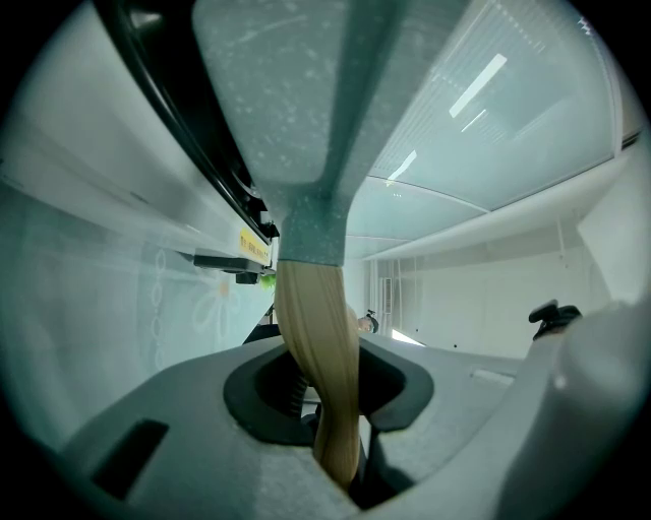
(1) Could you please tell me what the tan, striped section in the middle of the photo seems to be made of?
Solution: Wood, or a wood-look material
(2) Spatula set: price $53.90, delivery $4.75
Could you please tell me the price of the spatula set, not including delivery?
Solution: The spatula set is priced at $53.90.
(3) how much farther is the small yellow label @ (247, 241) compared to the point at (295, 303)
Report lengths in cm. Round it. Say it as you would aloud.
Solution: Four centimetres
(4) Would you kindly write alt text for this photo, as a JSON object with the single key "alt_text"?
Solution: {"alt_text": "Fisheye view of a speckled grey-green object with a tan handle, held above a pale grey surface in a bright indoor space"}
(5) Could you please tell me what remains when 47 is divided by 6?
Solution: Dividing 47 by 6 leaves a remainder of 5.
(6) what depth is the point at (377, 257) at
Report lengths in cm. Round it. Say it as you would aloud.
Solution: Three hundred sixty-two centimetres
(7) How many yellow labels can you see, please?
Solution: Just one
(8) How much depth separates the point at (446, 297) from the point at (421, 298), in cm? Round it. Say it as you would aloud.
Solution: Sixty-one centimetres
